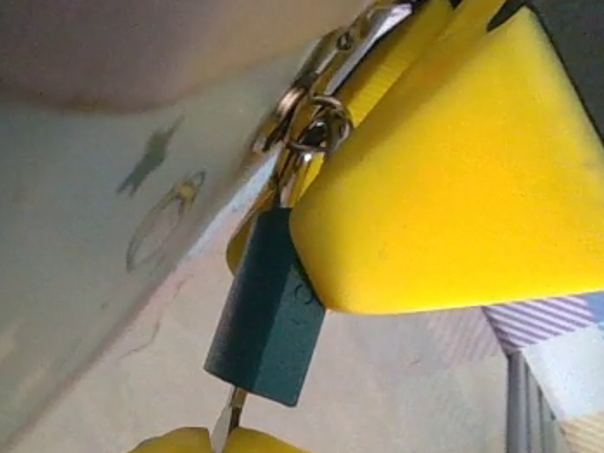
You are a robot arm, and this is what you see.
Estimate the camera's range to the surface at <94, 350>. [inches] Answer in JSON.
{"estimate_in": 7.0}

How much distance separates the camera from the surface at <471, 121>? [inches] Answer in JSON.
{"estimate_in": 3.3}

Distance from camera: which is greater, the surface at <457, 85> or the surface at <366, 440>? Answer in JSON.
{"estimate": "surface at <366, 440>"}

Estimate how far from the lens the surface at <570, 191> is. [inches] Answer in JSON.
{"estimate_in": 3.3}

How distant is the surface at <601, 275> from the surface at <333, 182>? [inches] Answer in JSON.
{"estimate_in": 1.3}

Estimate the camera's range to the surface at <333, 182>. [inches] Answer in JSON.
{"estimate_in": 3.5}

